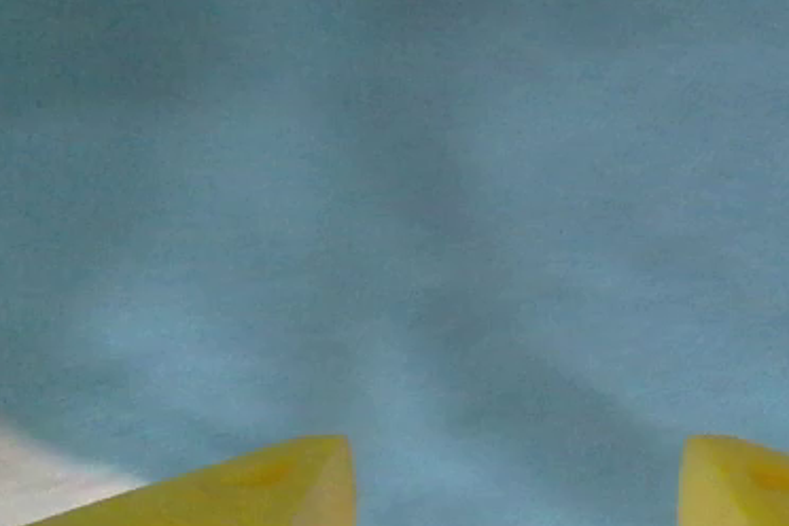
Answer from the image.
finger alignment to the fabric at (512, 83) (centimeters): 0.0 left and 2.4 up
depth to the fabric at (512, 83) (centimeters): 14.2
